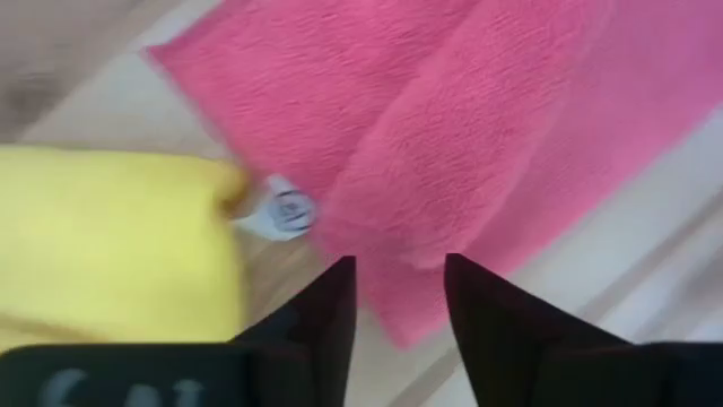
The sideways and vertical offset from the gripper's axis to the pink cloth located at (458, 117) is 2.8 cm right and 3.9 cm up.
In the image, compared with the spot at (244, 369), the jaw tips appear higher.
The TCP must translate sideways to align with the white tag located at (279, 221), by 4.1 cm left.
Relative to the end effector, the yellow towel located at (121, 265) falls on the left.
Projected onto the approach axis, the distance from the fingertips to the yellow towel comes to 1.1 cm.
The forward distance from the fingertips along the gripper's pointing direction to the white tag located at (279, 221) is 2.7 cm.
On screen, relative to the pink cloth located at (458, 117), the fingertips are lower.
